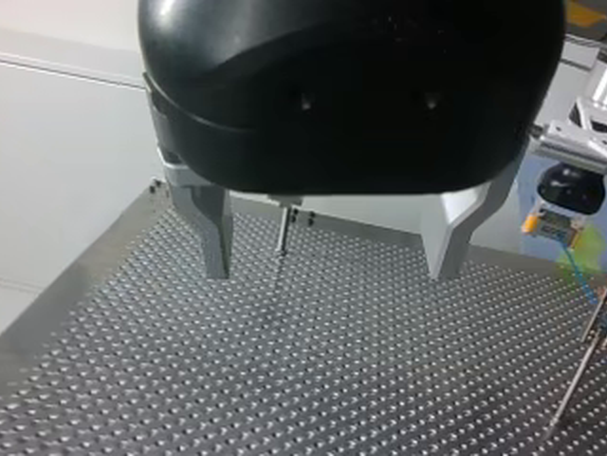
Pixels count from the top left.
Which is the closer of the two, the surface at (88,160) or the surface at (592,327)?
The surface at (592,327) is nearer the lens.
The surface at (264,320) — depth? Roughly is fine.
That's 0.7 m.
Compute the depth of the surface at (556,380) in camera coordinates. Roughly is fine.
Its depth is about 0.7 m.
